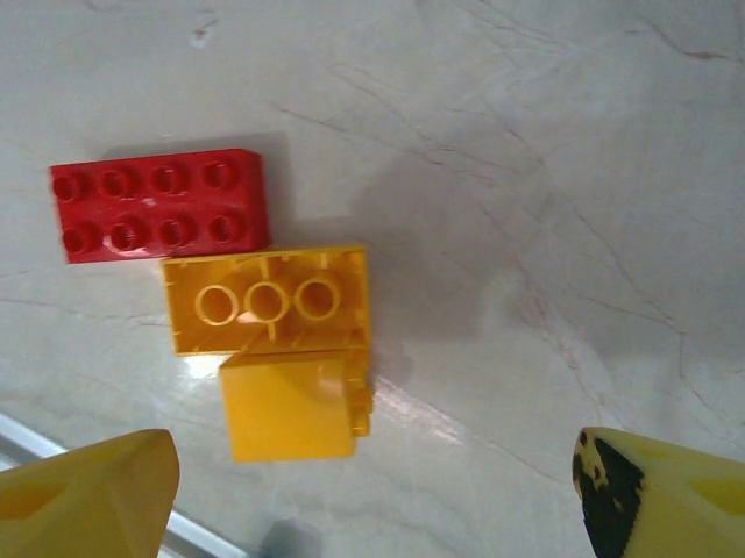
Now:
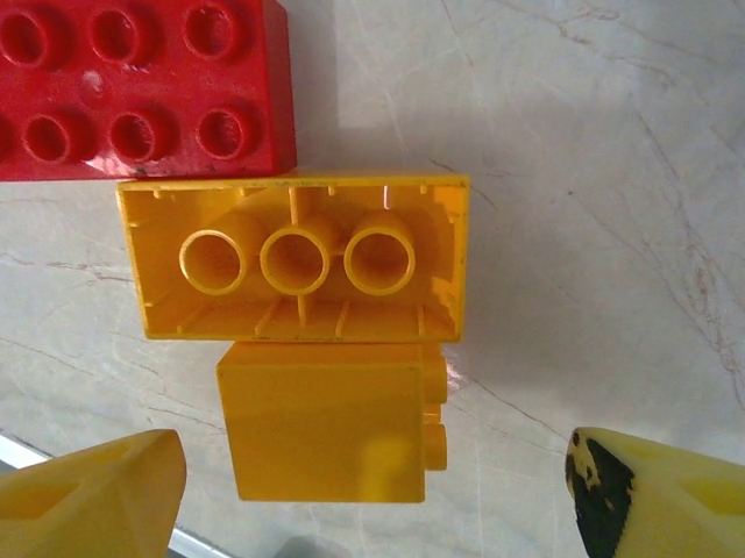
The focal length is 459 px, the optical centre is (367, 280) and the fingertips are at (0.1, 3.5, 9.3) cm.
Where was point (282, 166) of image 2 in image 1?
[258, 246]
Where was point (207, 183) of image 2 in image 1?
[214, 257]
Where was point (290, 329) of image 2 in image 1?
[265, 346]
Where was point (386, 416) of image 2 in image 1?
[324, 395]
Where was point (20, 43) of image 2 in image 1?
[111, 186]
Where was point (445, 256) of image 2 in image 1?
[360, 295]
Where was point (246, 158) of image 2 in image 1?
[236, 242]
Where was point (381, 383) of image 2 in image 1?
[319, 373]
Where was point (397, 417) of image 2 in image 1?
[332, 396]
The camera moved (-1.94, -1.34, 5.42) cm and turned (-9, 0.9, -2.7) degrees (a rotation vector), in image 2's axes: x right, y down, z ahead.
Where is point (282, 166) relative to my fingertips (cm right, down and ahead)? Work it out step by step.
Match in image 1: (258, 246)
Lens distortion: small
With the camera's turn undone = (258, 246) rotated by (9, -0.9, 2.7) degrees = (251, 166)
Disparity in x = 251 − 282 = -31 px
Pixels from centre = 251 − 367 = -116 px
Depth = (focal length × move right − pixels from centre × move ahead) ÷ disparity = (459 × (-1.94) − (-116) × 5.42) ÷ (-31) = (-890.46 − (-628.72)) ÷ (-31) = -261.74 ÷ (-31) = 8.4 cm
Right of the camera = (x − centre x) × depth ÷ focal length = (282 − 367) × 8.4 ÷ 459 = -1.6 cm
Down from the camera = (y − centre y) × depth ÷ focal length = (166 − 280) × 8.4 ÷ 459 = -2.1 cm
Offset = (right, down, depth) − fingertips = (-1.6, -2.1, 8.4) − (0.1, 3.5, 9.3) = (-1.7, -5.6, -0.9) cm
Between the fingers? no
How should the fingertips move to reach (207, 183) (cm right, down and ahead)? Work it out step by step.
Match in image 1: (214, 257)
Lens distortion: small
With the camera's turn undone = (214, 257) rotated by (9, -0.9, 2.7) degrees = (206, 176)
Disparity in y = 176 − 183 = -7 px, too small to triangulate
Depth by eye ≈ 8.3 cm
Right of the camera = (x − centre x) × depth ÷ focal length = (207 − 367) × 8.3 ÷ 459 = -2.9 cm
Down from the camera = (y − centre y) × depth ÷ focal length = (183 − 280) × 8.3 ÷ 459 = -1.8 cm
Offset = (right, down, depth) − fingertips = (-2.9, -1.8, 8.3) − (0.1, 3.5, 9.3) = (-3.0, -5.3, -1.0) cm
Between the fingers? no
